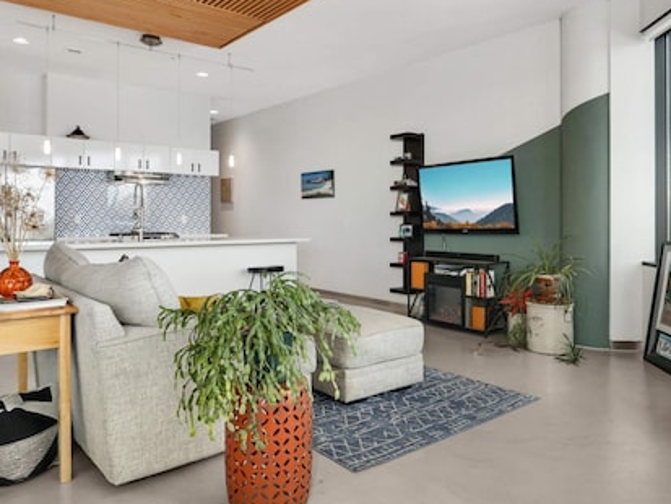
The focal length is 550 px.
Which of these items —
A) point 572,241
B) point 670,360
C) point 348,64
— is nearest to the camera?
point 670,360

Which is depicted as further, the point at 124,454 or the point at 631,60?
the point at 631,60

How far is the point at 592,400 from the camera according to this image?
347 centimetres

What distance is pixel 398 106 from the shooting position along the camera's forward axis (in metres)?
6.63

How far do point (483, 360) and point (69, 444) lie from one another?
3102 millimetres

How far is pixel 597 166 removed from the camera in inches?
182

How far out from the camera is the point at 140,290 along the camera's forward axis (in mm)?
2441

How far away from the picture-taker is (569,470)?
2.54 metres

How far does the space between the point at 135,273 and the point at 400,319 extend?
1872 millimetres

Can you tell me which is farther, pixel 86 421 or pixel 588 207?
pixel 588 207

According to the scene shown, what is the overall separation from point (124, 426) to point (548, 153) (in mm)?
4405

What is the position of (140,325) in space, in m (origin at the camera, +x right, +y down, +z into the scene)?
(-0.86, 0.32, 2.45)

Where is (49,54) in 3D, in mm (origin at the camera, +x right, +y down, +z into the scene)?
(-3263, -2257, 6153)

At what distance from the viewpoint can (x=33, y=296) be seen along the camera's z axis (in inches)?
96.4

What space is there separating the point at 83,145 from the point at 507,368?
568 cm

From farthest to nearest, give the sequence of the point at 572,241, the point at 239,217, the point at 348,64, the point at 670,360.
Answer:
1. the point at 239,217
2. the point at 348,64
3. the point at 572,241
4. the point at 670,360

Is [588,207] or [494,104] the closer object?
[588,207]

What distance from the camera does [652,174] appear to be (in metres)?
4.51

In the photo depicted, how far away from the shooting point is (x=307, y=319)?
2.02m

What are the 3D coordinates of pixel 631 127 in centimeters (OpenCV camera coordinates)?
(246, -104, 449)

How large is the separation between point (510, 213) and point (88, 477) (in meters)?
4.31

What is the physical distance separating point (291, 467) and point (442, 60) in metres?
5.12

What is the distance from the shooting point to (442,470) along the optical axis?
2.53 m
